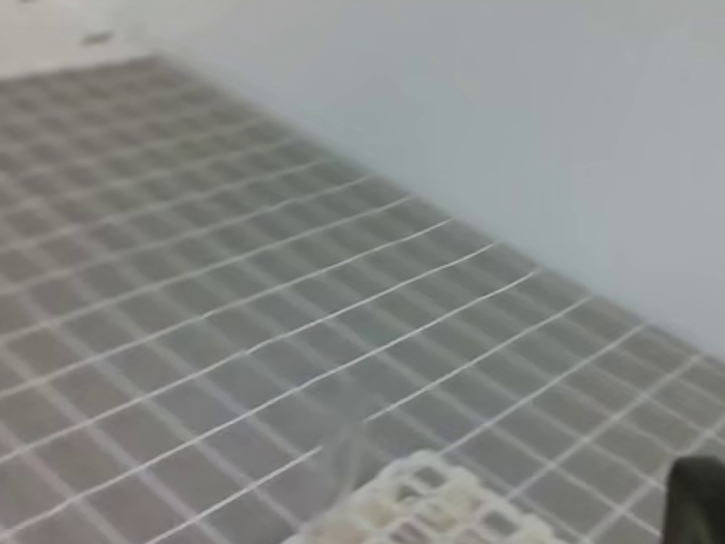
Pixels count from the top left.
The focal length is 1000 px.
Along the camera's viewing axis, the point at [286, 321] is 26.4 inches out.
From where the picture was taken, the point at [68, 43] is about 42.8 inches away.
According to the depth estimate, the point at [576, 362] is 27.2 inches from the camera.
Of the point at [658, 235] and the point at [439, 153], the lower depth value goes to the point at [658, 235].
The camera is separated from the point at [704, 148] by 27.4 inches.
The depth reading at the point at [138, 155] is 33.8 inches.
